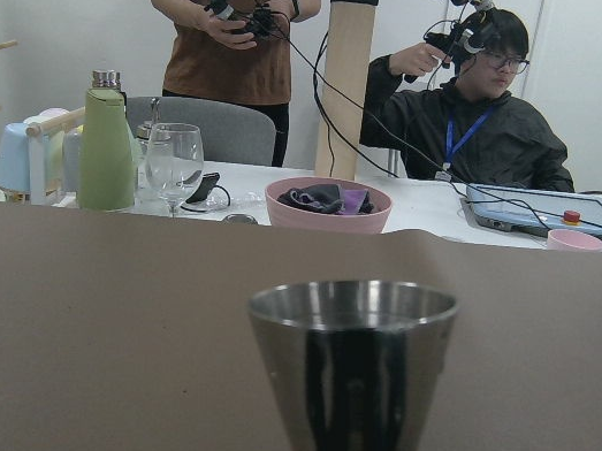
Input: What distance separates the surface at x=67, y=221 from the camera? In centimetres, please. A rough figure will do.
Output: 61 centimetres
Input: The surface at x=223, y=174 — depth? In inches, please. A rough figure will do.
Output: 49 inches
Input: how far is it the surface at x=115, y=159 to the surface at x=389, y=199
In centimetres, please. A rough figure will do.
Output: 40 centimetres
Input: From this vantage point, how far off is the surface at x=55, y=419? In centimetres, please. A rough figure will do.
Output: 32 centimetres
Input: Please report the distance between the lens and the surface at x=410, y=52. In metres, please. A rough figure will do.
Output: 1.30 metres
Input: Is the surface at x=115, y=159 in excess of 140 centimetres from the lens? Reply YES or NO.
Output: NO
